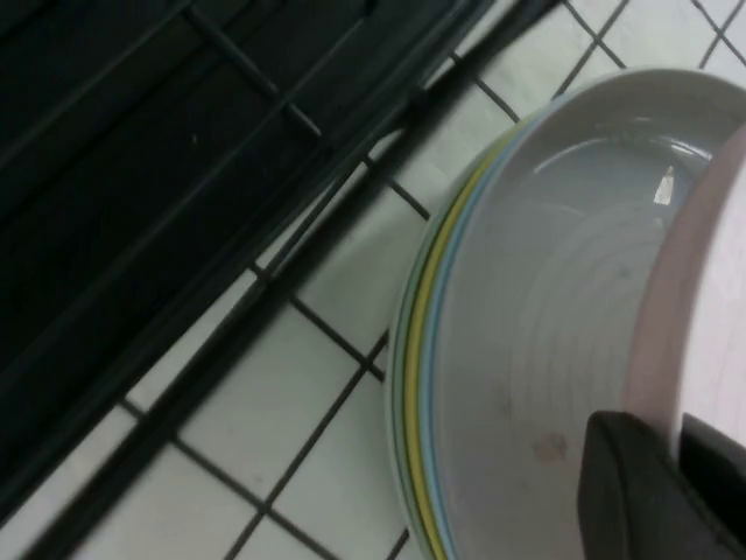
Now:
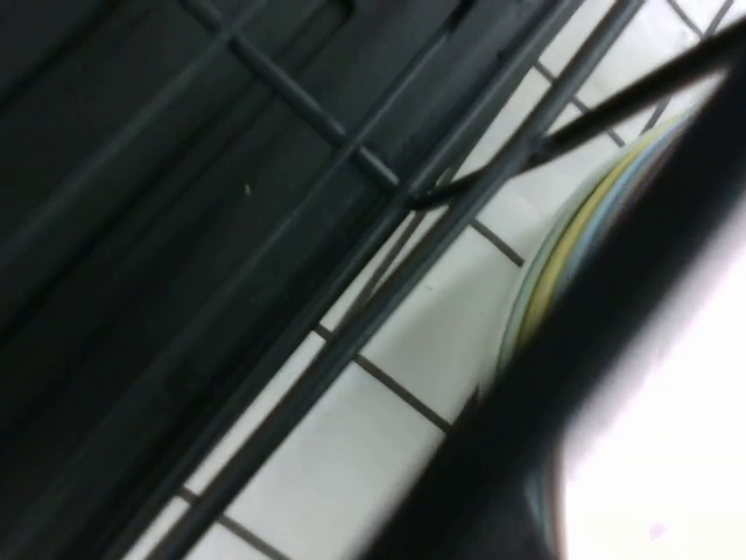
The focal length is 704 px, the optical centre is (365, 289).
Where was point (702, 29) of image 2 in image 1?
[595, 31]
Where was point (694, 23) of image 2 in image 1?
[588, 27]
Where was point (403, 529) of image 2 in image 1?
on the gripper
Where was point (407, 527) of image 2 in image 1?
on the gripper
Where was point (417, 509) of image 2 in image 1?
on the gripper
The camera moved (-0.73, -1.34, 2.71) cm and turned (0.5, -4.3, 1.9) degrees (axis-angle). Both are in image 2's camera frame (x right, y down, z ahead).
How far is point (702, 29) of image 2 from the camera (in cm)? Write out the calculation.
In image 1: (595, 31)
Lens distortion: small
Without the rotation = (595, 31) rotated by (-0.5, 4.3, -1.9) degrees = (645, 22)
Parallax in x = 645 - 702 = -57 px
Pixels from centre = 645 - 365 = 280 px
Depth = (focal length · move right - pixels from centre · move ahead) / parallax = (704 · (-0.73) - 280 · 2.71) / (-57) = (-513.92 - 758.8) / (-57) = -1272.72 / (-57) = 22.3 cm
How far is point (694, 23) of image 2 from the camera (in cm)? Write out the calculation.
In image 1: (588, 27)
Lens distortion: small
Without the rotation = (588, 27) rotated by (-0.5, 4.3, -1.9) degrees = (638, 19)
Parallax in x = 638 - 694 = -56 px
Pixels from centre = 638 - 365 = 273 px
Depth = (focal length · move right - pixels from centre · move ahead) / parallax = (704 · (-0.73) - 273 · 2.71) / (-56) = (-513.92 - 739.83) / (-56) = -1253.75 / (-56) = 22.4 cm
